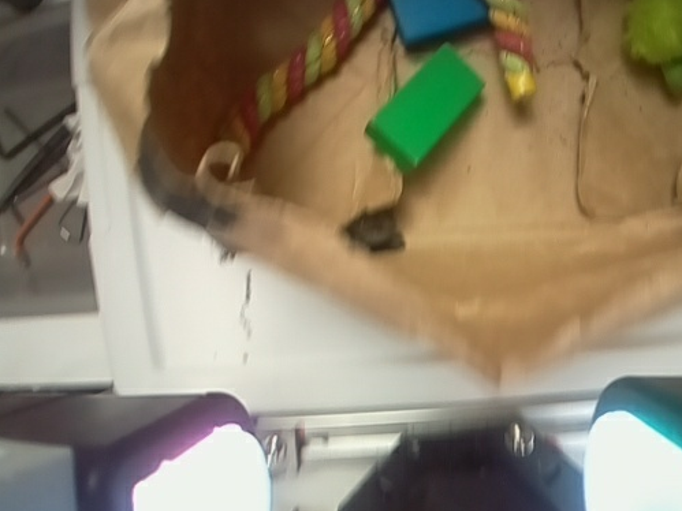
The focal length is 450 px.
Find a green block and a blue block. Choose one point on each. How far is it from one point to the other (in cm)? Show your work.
Green block: pixel (439, 93), depth ~ 23.2 cm
Blue block: pixel (436, 4), depth ~ 23.0 cm
Gap in the image plane ~ 4.7 cm
Depth gap = 23.2 - 23.0 = 0.2 cm
Total distance = sqrt(gap in the image plane**2 + depth gap**2) = sqrt(4.7**2 + 0.2**2) = 4.7 cm
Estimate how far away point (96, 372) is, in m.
0.295
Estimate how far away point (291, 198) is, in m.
0.250
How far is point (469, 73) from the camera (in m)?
0.239
